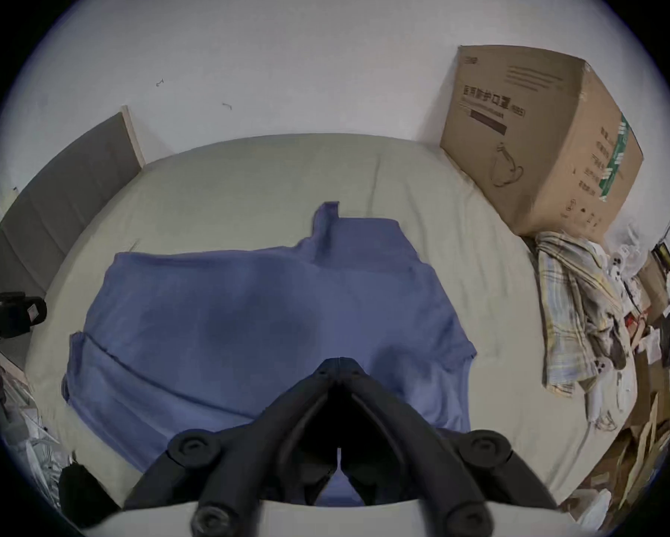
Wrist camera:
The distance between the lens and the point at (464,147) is 0.589 m.
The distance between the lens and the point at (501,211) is 0.442 m.
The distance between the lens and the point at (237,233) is 0.352 m.
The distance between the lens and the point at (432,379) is 0.201 m.
